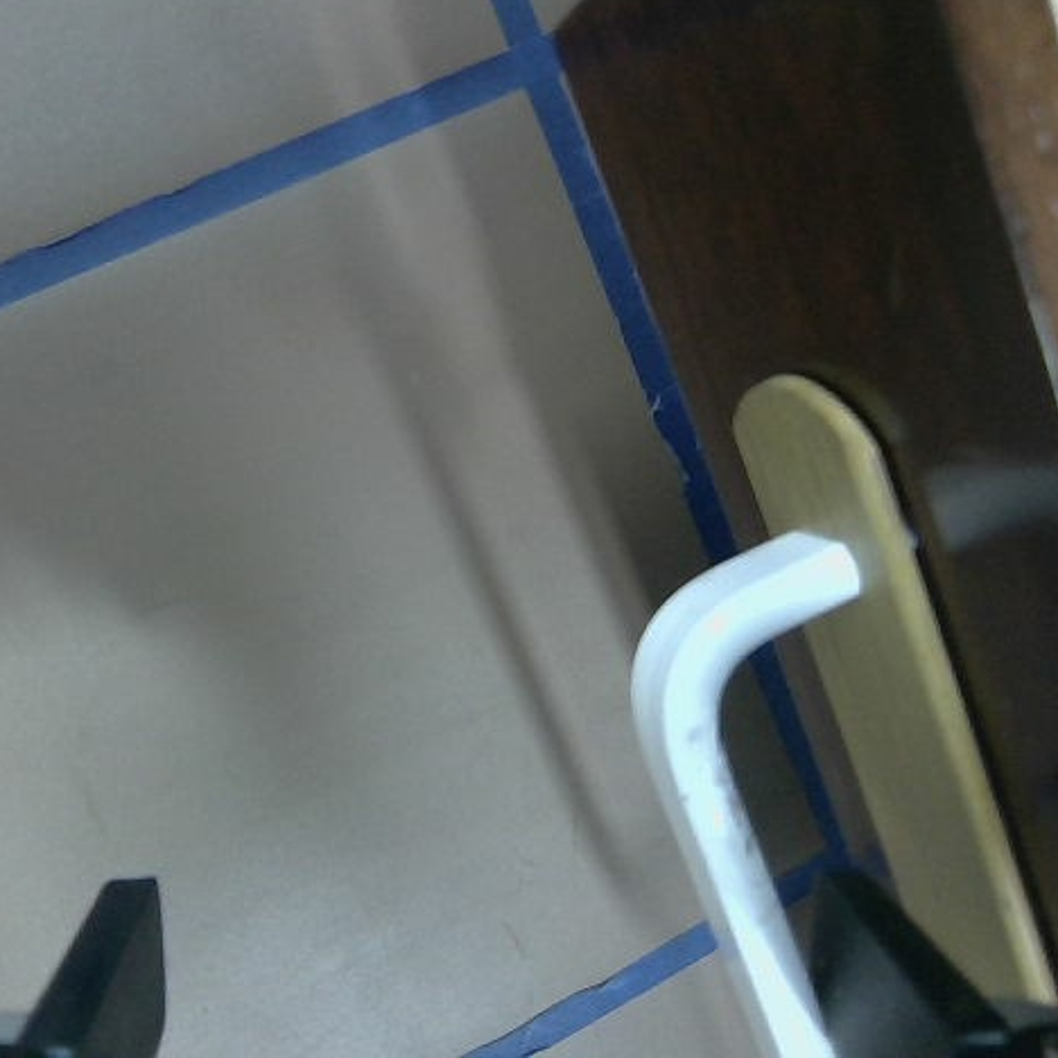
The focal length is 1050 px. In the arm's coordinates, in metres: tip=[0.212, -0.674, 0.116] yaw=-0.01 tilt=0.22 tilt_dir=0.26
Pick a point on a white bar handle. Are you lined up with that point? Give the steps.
White bar handle: at (787, 582)
Spot straight below the gripper: (352, 715)
Offset right in the picture ≈ 0.055 m
Offset up in the picture ≈ 0.046 m
Picture right, in the arm's axes = (cos(yaw), sin(yaw)) = (cos(-0.01), sin(-0.01)) = (1.000, -0.010)
Picture up, in the arm's axes = (-sin(yaw), cos(yaw)) = (0.010, 1.000)
Move = offset right × picture right + offset up × picture up = 0.055 × (1.000, -0.010) + 0.046 × (0.010, 1.000) = (0.055, 0.045) m
Goal = tip + move = (0.212, -0.674) + (0.055, 0.045) = (0.267, -0.629) m
Length of the move = √(0.055² + 0.045²) = 0.071 m
Lined up (within 0.02 m)? 0.071 ≥ 0.02, so no
